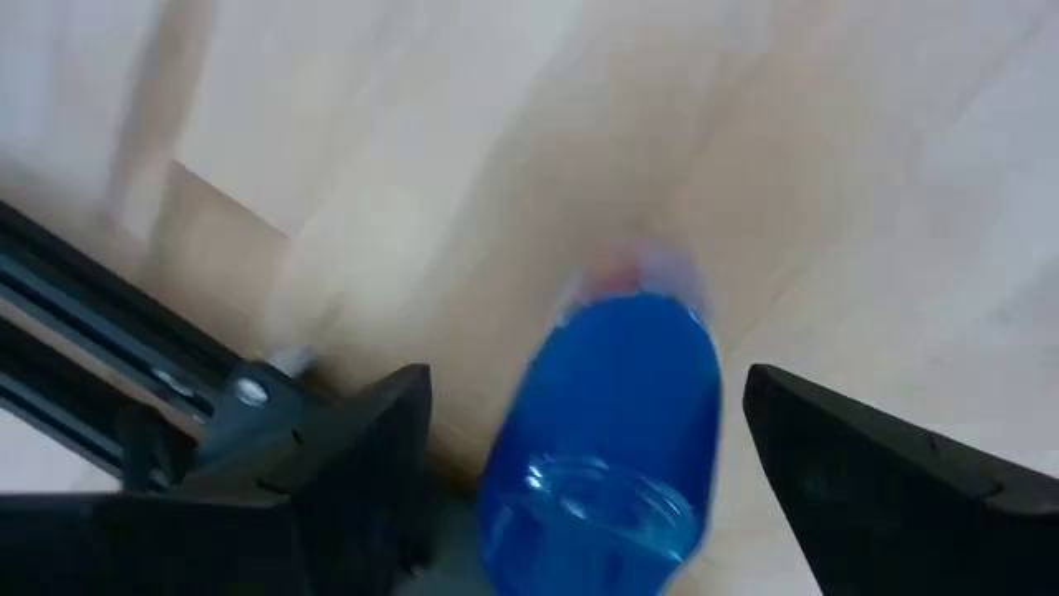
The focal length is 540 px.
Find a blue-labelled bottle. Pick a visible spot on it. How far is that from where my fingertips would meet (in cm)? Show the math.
Where the fingertips would meet: pixel (584, 395), depth ≈ 11.0 cm
Blue-labelled bottle: pixel (593, 487), depth ≈ 11.0 cm
Forward = object depth - fingertip depth = 11.0 - 11.0 = 0.0 cm
Right of the fingertips ≈ 0.2 cm
Down from the fingertips ≈ 1.9 cm
Total distance = √(forward² + right² + down²) = √(0.0² + 0.2² + 1.9²) = 1.9 cm
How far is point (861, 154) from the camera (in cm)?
15.9
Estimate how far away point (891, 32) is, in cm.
14.6
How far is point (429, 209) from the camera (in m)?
0.191
